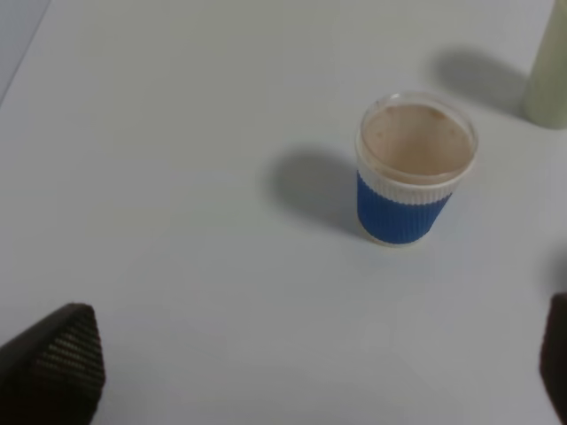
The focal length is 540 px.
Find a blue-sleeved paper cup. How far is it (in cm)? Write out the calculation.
Pixel: (416, 141)
Opposite edges: (362, 225), (443, 102)
Span in pixels = sqrt((443 - 362)^2 + (225 - 102)^2) = 147 px
True span: about 10.4 cm
Depth = focal length * true span / span in pixels = 540 * 10.4 / 147 = 38.2 cm
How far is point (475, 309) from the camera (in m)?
0.364
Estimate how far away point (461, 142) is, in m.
0.340
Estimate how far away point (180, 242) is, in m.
0.403
